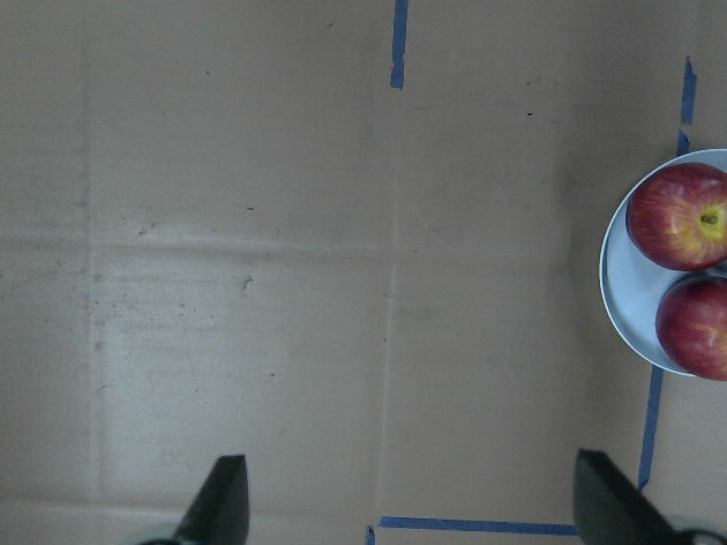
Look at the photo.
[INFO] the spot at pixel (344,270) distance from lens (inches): 17.4
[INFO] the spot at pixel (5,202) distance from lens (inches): 17.3
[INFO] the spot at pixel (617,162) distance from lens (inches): 16.9
